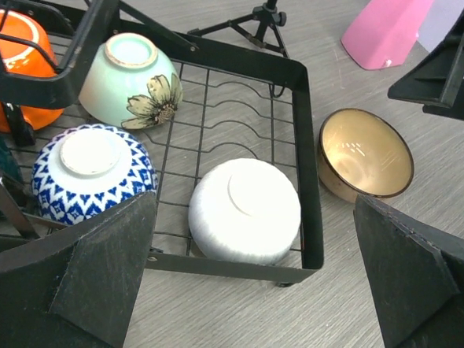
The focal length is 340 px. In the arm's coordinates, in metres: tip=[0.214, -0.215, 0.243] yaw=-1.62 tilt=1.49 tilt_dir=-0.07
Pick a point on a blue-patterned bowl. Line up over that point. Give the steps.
Blue-patterned bowl: pixel (92, 167)
Spot straight below the gripper: (191, 309)
Gap right in the image ~ -0.106 m
Gap up in the image ~ 0.093 m
Image right, in the arm's axes = (cos(yaw), sin(yaw)) = (cos(-1.62), sin(-1.62)) = (-0.049, -0.999)
Image up, in the arm's axes = (-sin(yaw), cos(yaw)) = (0.999, -0.049)
Move = gap right * image right + gap up * image up = -0.106 * (-0.049, -0.999) + 0.093 * (0.999, -0.049) = (0.098, 0.101) m
Goal = tip + move = (0.214, -0.215) + (0.098, 0.101) = (0.312, -0.114) m
Length of the move = sqrt(0.098**2 + 0.101**2) = 0.141 m
Already lined up (within 0.02 m)? 0.141 >= 0.02, so no
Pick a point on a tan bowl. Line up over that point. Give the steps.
Tan bowl: pixel (365, 158)
Spot straight below the gripper: (191, 309)
Gap right in the image ~ 0.209 m
Gap up in the image ~ 0.199 m
Image right, in the arm's axes = (cos(yaw), sin(yaw)) = (cos(-1.62), sin(-1.62)) = (-0.049, -0.999)
Image up, in the arm's axes = (-sin(yaw), cos(yaw)) = (0.999, -0.049)
Move = gap right * image right + gap up * image up = 0.209 * (-0.049, -0.999) + 0.199 * (0.999, -0.049) = (0.189, -0.219) m
Goal = tip + move = (0.214, -0.215) + (0.189, -0.219) = (0.403, -0.434) m
Length of the move = sqrt(0.189**2 + (-0.219)**2) = 0.289 m
Already lined up (within 0.02 m)? 0.289 >= 0.02, so no
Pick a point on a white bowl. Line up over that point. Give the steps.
White bowl: pixel (244, 218)
Spot straight below the gripper: (191, 309)
Gap right in the image ~ 0.030 m
Gap up in the image ~ 0.062 m
Image right, in the arm's axes = (cos(yaw), sin(yaw)) = (cos(-1.62), sin(-1.62)) = (-0.049, -0.999)
Image up, in the arm's axes = (-sin(yaw), cos(yaw)) = (0.999, -0.049)
Move = gap right * image right + gap up * image up = 0.030 * (-0.049, -0.999) + 0.062 * (0.999, -0.049) = (0.060, -0.033) m
Goal = tip + move = (0.214, -0.215) + (0.060, -0.033) = (0.274, -0.248) m
Length of the move = sqrt(0.060**2 + (-0.033)**2) = 0.068 m
Already lined up (within 0.02 m)? 0.068 >= 0.02, so no
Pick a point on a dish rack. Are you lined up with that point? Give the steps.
Dish rack: pixel (231, 75)
Spot straight below the gripper: (191, 309)
Gap right in the image ~ 0.019 m
Gap up in the image ~ 0.312 m
Image right, in the arm's axes = (cos(yaw), sin(yaw)) = (cos(-1.62), sin(-1.62)) = (-0.049, -0.999)
Image up, in the arm's axes = (-sin(yaw), cos(yaw)) = (0.999, -0.049)
Move = gap right * image right + gap up * image up = 0.019 * (-0.049, -0.999) + 0.312 * (0.999, -0.049) = (0.311, -0.034) m
Goal = tip + move = (0.214, -0.215) + (0.311, -0.034) = (0.525, -0.249) m
Length of the move = sqrt(0.311**2 + (-0.034)**2) = 0.313 m
Lined up (within 0.02 m)? 0.313 >= 0.02, so no
